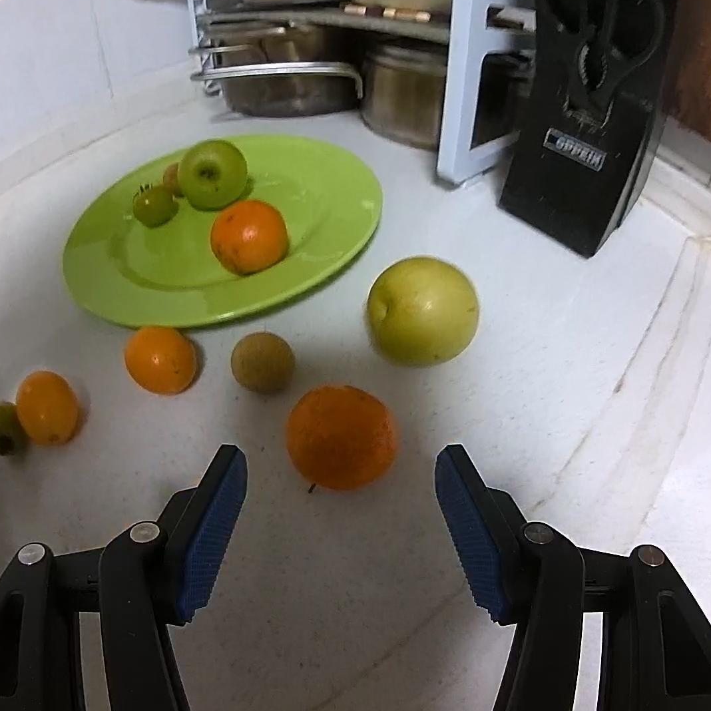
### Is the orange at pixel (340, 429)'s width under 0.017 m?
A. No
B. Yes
A.

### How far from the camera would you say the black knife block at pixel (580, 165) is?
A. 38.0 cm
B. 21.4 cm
B.

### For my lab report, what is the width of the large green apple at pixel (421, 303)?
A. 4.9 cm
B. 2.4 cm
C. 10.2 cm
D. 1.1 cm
A.

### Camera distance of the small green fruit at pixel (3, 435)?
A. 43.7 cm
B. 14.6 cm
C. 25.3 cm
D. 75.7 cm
B.

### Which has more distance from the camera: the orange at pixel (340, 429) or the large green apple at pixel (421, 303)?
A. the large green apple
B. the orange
A.

